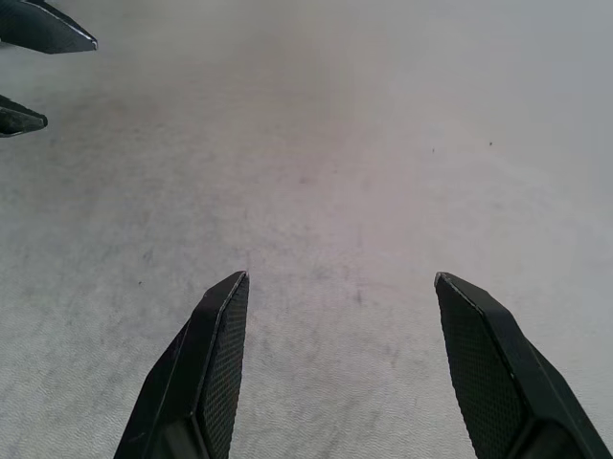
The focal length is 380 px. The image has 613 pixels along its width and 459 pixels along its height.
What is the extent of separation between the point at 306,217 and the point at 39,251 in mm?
144

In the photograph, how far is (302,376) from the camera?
16.1 centimetres

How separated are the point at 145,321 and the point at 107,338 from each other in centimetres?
1.7

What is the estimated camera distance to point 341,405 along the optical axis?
15.4cm

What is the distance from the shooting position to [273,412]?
151mm

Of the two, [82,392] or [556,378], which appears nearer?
[556,378]

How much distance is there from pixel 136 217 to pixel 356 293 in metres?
0.13

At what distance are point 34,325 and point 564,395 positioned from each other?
0.20m

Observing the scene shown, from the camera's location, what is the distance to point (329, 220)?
21.8 centimetres

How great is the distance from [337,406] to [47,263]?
6.36 inches

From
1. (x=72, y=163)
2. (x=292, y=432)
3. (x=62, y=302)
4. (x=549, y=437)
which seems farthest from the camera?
(x=72, y=163)

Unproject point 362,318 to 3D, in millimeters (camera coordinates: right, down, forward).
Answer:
(29, 42, 179)

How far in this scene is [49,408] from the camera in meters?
0.15

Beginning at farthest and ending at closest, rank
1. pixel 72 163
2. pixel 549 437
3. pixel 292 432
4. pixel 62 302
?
pixel 72 163
pixel 62 302
pixel 292 432
pixel 549 437

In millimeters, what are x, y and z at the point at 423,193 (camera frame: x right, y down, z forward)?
(76, -22, 235)

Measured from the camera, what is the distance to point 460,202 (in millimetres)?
231

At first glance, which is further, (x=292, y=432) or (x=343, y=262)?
(x=343, y=262)

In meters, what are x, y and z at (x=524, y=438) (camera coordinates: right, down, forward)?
(0.038, 0.036, 0.064)

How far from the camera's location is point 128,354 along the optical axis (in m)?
0.17

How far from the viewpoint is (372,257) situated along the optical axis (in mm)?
202

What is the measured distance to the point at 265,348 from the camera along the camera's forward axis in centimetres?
16.8

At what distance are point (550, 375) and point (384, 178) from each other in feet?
0.61

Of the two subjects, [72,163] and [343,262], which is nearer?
[343,262]
